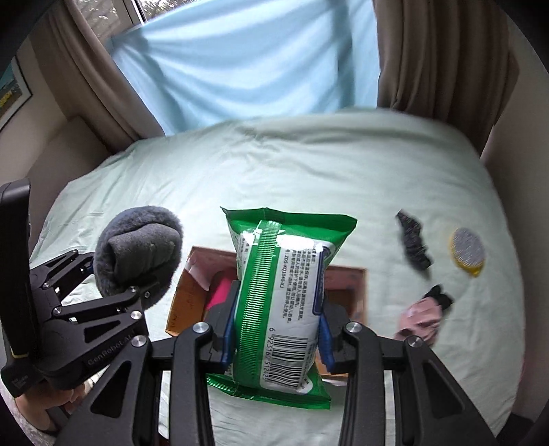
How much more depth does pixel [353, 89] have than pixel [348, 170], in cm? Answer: 21.8
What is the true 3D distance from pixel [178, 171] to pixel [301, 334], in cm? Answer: 74.3
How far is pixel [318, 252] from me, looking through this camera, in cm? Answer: 9.6
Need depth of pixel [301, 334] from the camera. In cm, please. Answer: 8.7
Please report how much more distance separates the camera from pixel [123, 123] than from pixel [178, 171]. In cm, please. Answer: 12.7
